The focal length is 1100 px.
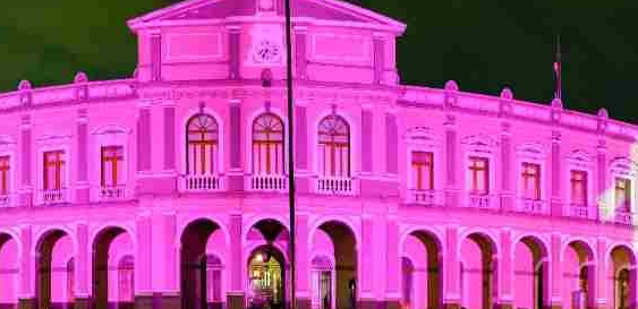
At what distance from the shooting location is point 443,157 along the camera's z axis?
46.0 metres

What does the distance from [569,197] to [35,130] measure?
23.4 m

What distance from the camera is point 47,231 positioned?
44286 mm

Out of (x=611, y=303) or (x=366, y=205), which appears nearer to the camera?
(x=366, y=205)

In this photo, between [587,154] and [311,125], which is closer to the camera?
[311,125]

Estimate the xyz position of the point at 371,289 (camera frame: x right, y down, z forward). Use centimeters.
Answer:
(194, 507, 4158)

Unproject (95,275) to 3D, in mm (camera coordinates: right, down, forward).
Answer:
(-9188, 4993, 44723)

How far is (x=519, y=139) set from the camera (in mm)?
48015

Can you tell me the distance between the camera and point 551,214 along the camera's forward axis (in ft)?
159

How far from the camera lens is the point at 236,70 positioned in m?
40.9

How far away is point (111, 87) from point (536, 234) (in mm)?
19234

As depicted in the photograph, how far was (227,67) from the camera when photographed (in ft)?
135

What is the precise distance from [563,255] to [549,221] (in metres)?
1.85

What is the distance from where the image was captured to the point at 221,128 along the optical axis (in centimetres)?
4112

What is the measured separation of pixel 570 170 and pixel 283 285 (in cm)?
1463

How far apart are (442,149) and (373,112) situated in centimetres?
521

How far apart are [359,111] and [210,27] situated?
21.3ft

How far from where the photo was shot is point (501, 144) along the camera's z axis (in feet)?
155

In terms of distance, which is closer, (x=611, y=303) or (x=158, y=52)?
(x=158, y=52)

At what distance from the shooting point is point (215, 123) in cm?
4126

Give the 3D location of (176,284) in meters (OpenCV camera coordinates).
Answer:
(-5.29, 4.83, 40.45)
